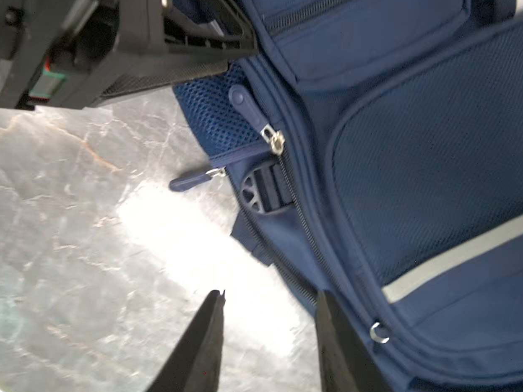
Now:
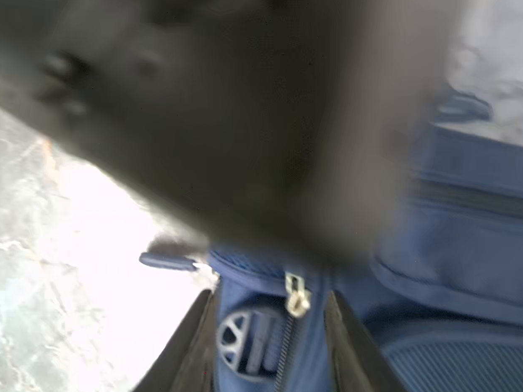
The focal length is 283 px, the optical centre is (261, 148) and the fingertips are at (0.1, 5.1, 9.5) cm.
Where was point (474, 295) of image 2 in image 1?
[379, 58]
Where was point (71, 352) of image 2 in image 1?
[173, 267]
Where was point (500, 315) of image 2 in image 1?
[402, 58]
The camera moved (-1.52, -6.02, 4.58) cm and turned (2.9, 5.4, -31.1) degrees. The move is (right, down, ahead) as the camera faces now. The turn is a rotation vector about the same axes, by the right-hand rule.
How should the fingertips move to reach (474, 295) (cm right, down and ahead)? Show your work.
Same point in image 1: (379, 58)
Lens distortion: small, but non-square pixels can throw off triangulation
Estimated depth ≈ 12.4 cm
Right of the camera ≈ 9.3 cm
Down from the camera ≈ 6.0 cm
Offset = (right, down, depth) - fingertips = (9.3, 6.0, 12.4) - (0.1, 5.1, 9.5) = (9.2, 0.9, 2.9) cm
Between the fingers? no
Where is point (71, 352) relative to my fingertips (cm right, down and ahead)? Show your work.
Same point in image 1: (173, 267)
Lens distortion: small
Without the rotation = (173, 267) rotated by (-2.9, -5.4, 31.1) degrees = (85, 215)
Shift in y = 215 - 352 = -137 px
Pixels from centre = 215 - 148 = 67 px
Depth = (focal length * move down - pixels from centre * move ahead) / shift = (283 * (-6.02) - 67 * 4.58) / (-137) = (-1703.66 - 306.86) / (-137) = -2010.52 / (-137) = 14.7 cm
Right of the camera ≈ -9.9 cm
Down from the camera ≈ 9.9 cm
Offset = (right, down, depth) - fingertips = (-9.9, 9.9, 14.7) - (0.1, 5.1, 9.5) = (-10.0, 4.8, 5.2) cm
Between the fingers? no
